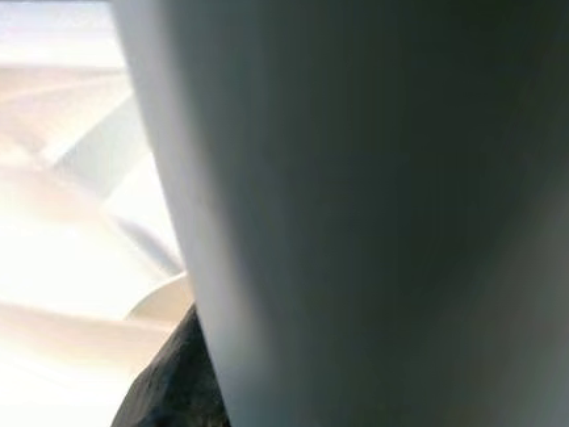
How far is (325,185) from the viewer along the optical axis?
1.76 inches

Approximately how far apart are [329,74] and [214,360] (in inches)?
1.52

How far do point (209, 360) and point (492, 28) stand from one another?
4.8 centimetres

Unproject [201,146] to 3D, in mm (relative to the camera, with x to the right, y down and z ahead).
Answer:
(-8, -6, 51)

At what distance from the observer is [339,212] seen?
1.80 inches

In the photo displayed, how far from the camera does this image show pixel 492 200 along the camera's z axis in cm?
4.5

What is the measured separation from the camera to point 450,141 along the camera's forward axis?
0.138 feet

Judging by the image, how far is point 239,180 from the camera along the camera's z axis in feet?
0.160

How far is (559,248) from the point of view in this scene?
0.052m

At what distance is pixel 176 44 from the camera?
0.170 ft

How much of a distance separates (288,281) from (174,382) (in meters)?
0.022

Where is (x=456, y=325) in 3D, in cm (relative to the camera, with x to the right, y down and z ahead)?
(1.7, 1.1, 5.0)

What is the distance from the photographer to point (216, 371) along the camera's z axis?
6.4 cm

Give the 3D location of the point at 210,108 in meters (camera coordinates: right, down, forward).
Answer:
(-0.007, -0.009, 0.048)

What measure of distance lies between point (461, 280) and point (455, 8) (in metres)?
0.024

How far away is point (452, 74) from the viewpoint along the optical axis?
0.040 meters
